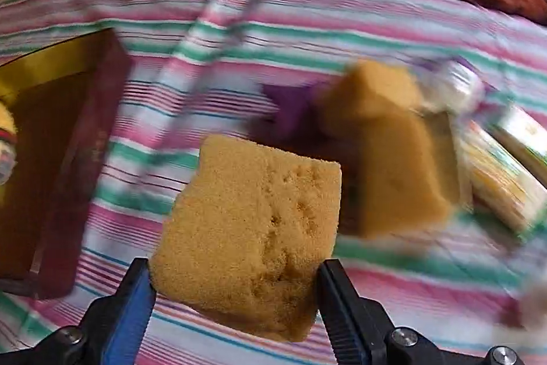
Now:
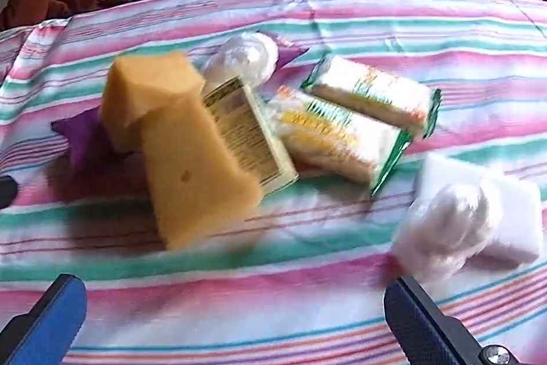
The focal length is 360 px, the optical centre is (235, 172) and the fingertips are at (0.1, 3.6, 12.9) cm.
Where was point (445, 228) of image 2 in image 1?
out of view
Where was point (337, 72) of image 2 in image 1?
[515, 121]
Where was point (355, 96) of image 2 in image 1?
[525, 150]
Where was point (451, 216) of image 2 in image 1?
out of view
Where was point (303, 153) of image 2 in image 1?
[477, 188]
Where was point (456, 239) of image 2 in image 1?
out of view
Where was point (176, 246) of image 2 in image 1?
[366, 238]
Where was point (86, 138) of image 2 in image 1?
[299, 113]
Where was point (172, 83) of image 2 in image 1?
[398, 96]
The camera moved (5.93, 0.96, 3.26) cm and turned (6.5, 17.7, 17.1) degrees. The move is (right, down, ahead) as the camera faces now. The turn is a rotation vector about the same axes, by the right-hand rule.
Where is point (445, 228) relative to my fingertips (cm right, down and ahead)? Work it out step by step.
Match in image 1: out of view, so can't triangulate
Estimated depth ~ 15.2 cm
Right of the camera ~ 10.2 cm
Down from the camera ~ 2.7 cm
From the fingertips = (right, down, depth) - fingertips = (10.2, 2.7, 15.2) - (0.1, 3.6, 12.9) = (10.1, -0.9, 2.3) cm
Is that point where the fingertips would close? no
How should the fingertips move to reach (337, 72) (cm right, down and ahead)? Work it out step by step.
Match in image 1: (515, 121)
Lens distortion: too large to triangulate
Estimated depth ~ 26.7 cm
Right of the camera ~ 8.1 cm
Down from the camera ~ -7.9 cm
From the fingertips = (right, down, depth) - fingertips = (8.1, -7.9, 26.7) - (0.1, 3.6, 12.9) = (8.0, -11.5, 13.8) cm
Is that point where the fingertips would close? no
